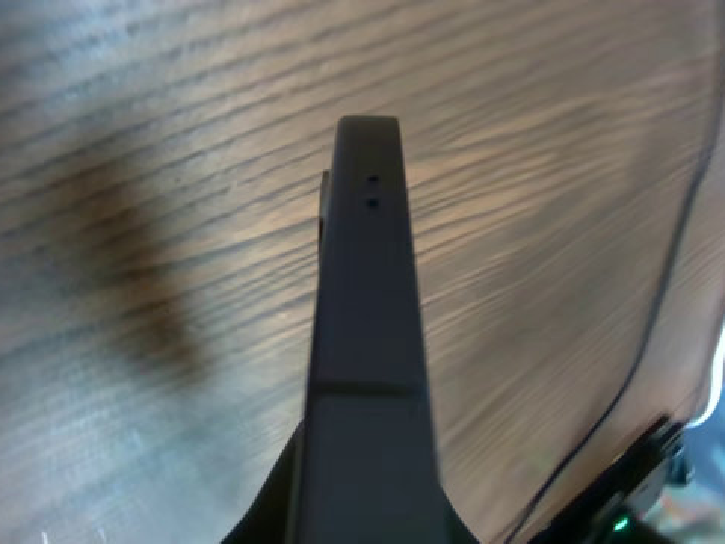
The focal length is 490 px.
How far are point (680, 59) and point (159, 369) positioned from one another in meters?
0.345

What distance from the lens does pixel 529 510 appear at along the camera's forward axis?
40.2cm

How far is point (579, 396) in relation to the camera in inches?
15.30

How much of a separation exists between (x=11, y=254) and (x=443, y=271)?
0.582 feet

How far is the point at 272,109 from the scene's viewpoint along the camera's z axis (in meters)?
0.165

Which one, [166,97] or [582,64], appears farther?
[582,64]

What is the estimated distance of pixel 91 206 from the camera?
14.0 centimetres

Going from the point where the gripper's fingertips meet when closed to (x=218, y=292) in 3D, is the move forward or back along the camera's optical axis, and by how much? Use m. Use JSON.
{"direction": "forward", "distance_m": 0.079}

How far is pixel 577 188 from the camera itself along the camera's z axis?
29.1 centimetres

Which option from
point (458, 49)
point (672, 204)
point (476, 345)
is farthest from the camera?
point (672, 204)

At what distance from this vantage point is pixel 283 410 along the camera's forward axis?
21.0 cm

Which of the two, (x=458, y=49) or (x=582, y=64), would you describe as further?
(x=582, y=64)

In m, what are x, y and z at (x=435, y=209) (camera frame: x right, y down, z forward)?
(0.033, -0.028, 0.226)

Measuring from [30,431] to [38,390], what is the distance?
0.015 metres

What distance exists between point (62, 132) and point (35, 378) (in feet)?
0.248

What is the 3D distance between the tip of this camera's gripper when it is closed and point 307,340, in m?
0.113

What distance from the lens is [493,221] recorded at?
0.254m

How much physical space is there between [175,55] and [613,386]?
0.419 meters

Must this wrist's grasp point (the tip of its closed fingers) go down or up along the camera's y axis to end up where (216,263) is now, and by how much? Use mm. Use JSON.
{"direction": "up", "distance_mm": 37}

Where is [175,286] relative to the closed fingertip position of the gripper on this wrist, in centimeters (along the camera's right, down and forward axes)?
(-5.7, -2.9, 6.9)

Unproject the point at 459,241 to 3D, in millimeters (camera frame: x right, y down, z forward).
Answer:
(47, -15, 243)

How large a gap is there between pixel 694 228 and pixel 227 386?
0.397m

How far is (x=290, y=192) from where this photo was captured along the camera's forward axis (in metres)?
0.178

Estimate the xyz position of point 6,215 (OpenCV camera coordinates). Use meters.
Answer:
(-0.097, -0.016, 0.128)

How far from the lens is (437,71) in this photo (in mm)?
201

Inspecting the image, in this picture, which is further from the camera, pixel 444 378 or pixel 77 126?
pixel 444 378

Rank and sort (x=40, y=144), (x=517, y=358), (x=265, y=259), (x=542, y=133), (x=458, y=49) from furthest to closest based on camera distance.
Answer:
(x=517, y=358), (x=542, y=133), (x=458, y=49), (x=265, y=259), (x=40, y=144)
